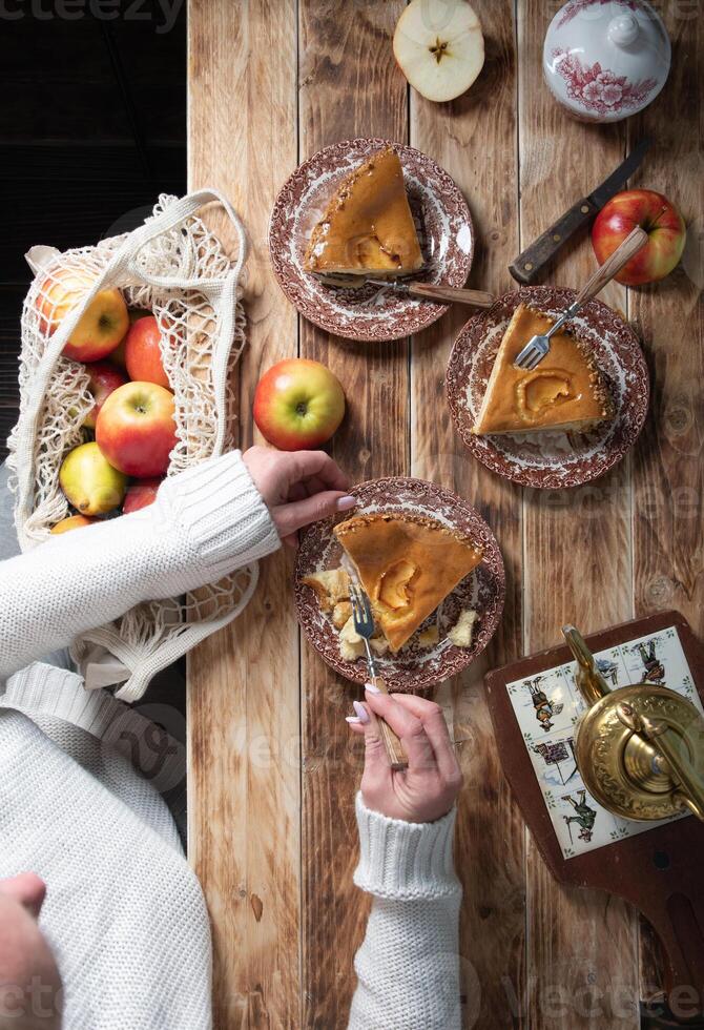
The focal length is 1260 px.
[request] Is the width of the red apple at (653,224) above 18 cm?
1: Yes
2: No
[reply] 2
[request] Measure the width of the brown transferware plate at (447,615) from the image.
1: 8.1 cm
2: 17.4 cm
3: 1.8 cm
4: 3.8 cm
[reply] 2
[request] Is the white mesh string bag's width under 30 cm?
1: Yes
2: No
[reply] 1
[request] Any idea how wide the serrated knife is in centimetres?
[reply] 1.7 cm
